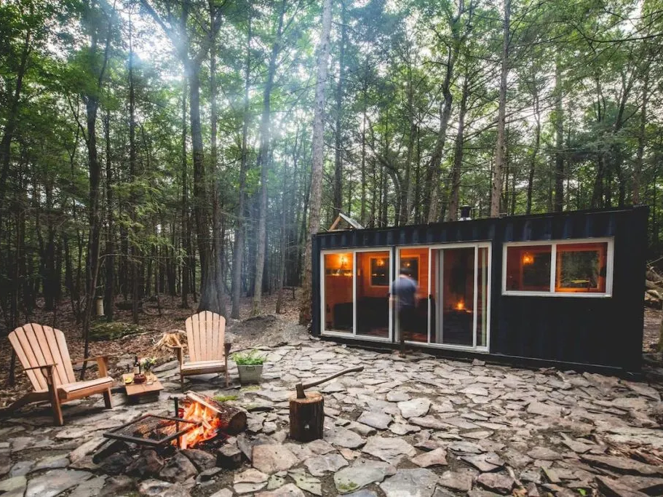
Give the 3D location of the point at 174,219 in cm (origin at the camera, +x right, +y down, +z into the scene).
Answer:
(-653, -120, 1262)

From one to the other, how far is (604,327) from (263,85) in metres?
11.8

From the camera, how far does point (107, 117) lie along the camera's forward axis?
10.4 m

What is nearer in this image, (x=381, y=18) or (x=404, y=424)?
(x=404, y=424)

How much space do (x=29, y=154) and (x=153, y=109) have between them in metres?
4.57

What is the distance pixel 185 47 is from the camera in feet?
28.2

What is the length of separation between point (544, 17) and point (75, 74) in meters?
11.0

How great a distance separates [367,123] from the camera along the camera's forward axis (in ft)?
46.6

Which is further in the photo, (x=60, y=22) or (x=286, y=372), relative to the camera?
(x=60, y=22)

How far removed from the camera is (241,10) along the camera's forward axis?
862 centimetres

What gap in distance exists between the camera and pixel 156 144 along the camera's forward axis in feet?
38.8

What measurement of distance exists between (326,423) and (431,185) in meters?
11.4

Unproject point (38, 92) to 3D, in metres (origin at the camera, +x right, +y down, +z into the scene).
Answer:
(-7.28, -3.89, 7.52)

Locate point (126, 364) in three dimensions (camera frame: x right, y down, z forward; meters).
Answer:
(-3.85, 2.18, 5.71)

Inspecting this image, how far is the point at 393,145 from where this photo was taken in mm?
15115

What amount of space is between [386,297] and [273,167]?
921cm

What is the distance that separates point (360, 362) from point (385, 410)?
6.22 feet

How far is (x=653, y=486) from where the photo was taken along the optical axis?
2.20 m

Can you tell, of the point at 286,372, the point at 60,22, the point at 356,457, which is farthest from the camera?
the point at 60,22

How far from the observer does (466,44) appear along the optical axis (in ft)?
34.7

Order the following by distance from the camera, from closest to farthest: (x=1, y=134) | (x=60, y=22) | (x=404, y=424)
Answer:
(x=404, y=424) → (x=60, y=22) → (x=1, y=134)

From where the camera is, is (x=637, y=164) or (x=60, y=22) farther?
(x=637, y=164)

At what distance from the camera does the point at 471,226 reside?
5.51 metres
